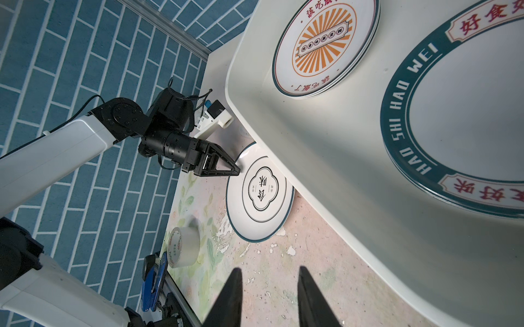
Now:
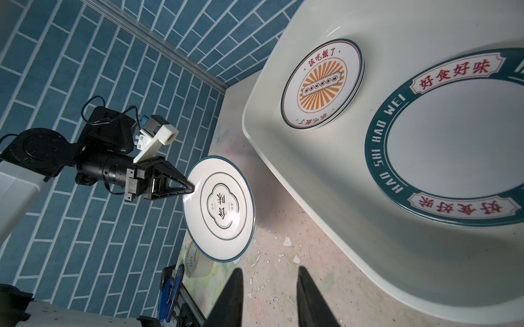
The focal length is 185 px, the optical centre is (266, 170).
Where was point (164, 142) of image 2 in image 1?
moved
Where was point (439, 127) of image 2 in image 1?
[483, 87]
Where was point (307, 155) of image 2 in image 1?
[304, 129]
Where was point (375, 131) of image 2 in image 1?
[394, 94]
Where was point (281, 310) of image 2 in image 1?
[274, 306]
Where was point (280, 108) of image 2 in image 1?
[271, 73]
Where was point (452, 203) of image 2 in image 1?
[502, 187]
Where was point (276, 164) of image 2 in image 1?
[266, 139]
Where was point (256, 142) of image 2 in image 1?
[242, 114]
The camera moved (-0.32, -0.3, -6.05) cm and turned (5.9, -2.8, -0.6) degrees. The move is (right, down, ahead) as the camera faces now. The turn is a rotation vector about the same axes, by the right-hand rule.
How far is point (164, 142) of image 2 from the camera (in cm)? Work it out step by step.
Same point in image 1: it moved, so can't triangulate
Estimated depth ≈ 32.4 cm
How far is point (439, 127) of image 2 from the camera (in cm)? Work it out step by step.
Same point in image 1: (483, 87)
Lens distortion: small
With the camera's turn undone = (483, 87) rotated by (-5.9, 2.8, 0.6) degrees = (497, 107)
Disparity in x = 497 - 439 = 58 px
Pixels from centre = 497 - 266 = 231 px
Depth = (focal length · move right - pixels from centre · move ahead) / disparity = (185 · (-0.32) - 231 · (-6.05)) / 58 = (-59.2 - (-1397.55)) / 58 = 1338.35 / 58 = 23.1 cm
